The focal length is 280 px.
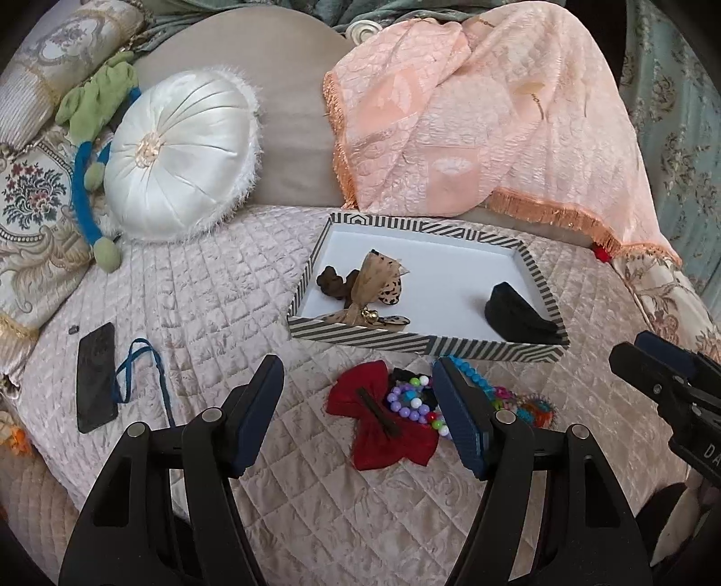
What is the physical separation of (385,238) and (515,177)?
11.34 inches

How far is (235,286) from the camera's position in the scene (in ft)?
1.19

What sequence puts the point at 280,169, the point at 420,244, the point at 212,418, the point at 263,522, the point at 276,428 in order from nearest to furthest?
the point at 212,418 < the point at 263,522 < the point at 276,428 < the point at 420,244 < the point at 280,169

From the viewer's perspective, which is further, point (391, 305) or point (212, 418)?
point (391, 305)

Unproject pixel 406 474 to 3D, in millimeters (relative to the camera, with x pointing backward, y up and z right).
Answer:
(-195, -150, 42)

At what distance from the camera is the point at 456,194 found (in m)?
0.47

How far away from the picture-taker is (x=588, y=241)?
52.2 centimetres

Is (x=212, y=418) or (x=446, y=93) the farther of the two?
(x=446, y=93)

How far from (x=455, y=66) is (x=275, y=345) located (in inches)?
23.50

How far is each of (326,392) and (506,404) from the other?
0.589ft

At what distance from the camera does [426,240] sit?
17.38 inches

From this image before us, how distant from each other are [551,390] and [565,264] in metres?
0.32

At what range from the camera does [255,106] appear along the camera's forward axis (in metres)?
0.42

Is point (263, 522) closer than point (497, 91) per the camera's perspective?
Yes

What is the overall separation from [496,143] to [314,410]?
50.9 cm

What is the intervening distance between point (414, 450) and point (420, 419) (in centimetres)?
2.8

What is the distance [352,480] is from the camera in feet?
0.63

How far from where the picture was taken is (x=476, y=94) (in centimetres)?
40.5

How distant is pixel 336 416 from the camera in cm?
23.6

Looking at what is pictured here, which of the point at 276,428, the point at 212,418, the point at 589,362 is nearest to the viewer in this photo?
the point at 212,418

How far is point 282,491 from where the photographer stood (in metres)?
0.18

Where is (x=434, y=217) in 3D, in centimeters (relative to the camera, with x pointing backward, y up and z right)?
(-52.3, 15.4, 15.3)

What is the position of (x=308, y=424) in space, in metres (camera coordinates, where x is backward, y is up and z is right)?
(-0.228, -0.116, -0.043)
